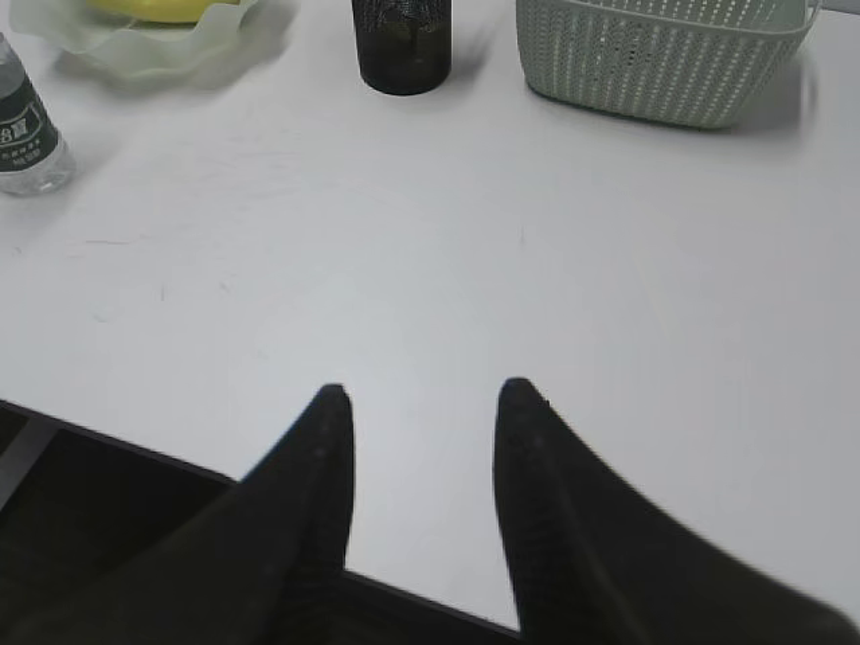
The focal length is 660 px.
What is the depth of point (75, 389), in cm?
37.7
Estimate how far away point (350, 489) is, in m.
0.11
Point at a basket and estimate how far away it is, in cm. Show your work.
Location: (669, 61)
Opposite edges: (523, 64), (781, 64)
Size in the image = 781 − 523 = 258 px
Real size ≈ 17.4 cm
Depth = focal length × real size / size in the image = 660 × 17.4 / 258 = 44.5 cm
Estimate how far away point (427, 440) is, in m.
0.35
